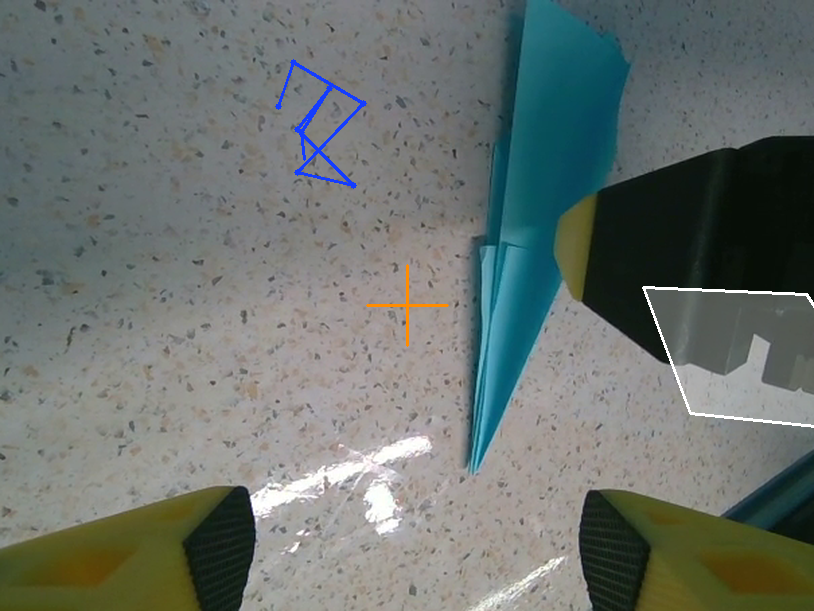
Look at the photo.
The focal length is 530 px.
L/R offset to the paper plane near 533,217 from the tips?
5.0 cm to the right
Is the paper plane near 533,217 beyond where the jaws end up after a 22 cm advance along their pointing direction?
No
